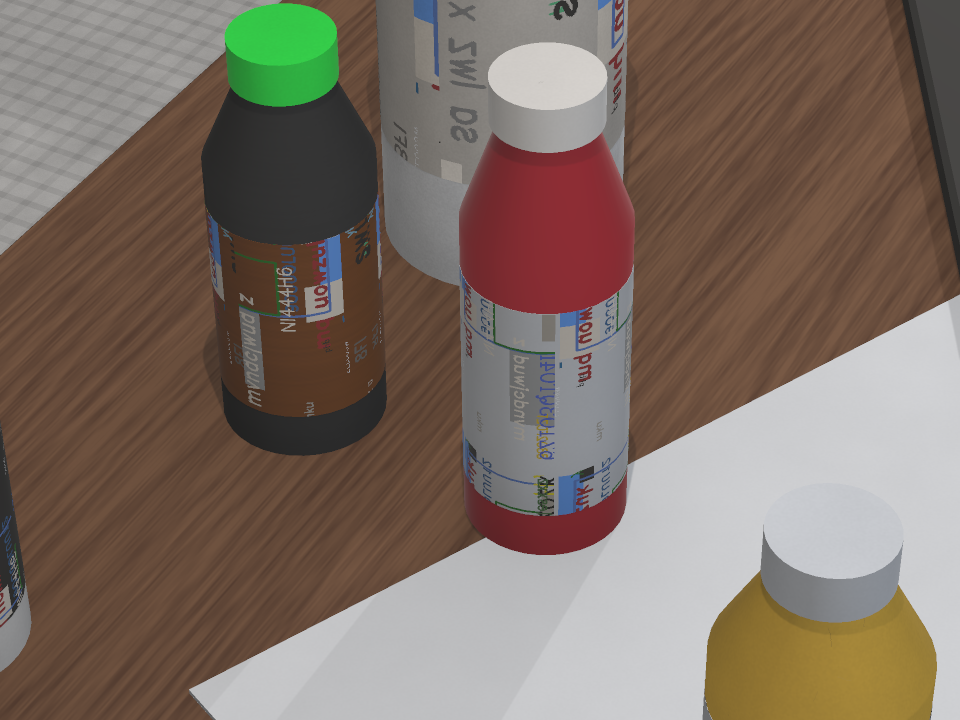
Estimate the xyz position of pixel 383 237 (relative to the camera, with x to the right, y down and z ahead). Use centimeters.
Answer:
(-3.1, -3.9, 89.7)

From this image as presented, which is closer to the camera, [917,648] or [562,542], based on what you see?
[917,648]

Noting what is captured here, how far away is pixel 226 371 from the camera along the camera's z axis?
0.814 metres

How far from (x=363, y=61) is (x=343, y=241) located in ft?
0.693

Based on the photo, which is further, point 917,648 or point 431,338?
point 431,338

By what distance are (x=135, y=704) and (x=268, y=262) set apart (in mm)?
125

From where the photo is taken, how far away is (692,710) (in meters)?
0.738

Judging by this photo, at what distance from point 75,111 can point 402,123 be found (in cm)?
149.3

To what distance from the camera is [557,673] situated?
2.457 feet

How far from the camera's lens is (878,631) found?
2.002 ft

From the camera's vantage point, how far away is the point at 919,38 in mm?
959

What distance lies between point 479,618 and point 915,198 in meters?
0.236

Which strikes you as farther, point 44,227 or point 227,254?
point 44,227

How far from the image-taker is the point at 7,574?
0.740m

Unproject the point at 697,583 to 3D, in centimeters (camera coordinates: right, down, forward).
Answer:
(6.0, 6.1, 77.4)

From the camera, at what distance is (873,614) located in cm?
60.9

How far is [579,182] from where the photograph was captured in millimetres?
713
